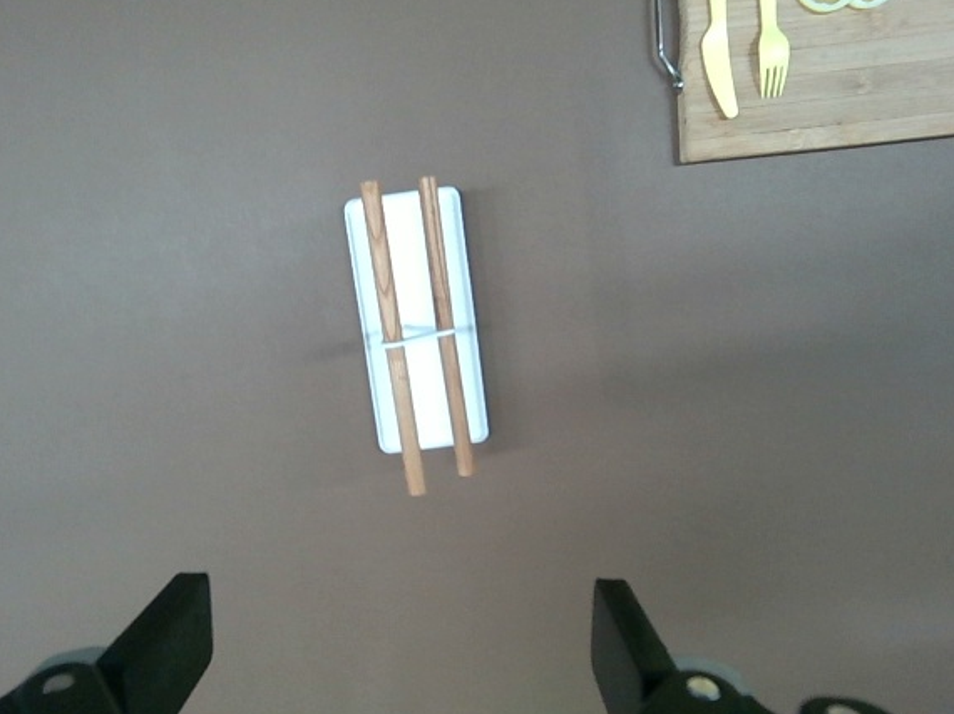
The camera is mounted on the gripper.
1. Is the separation between the wooden stick at <369, 188> and the tool tip below 61 cm?
A. No
B. Yes
B.
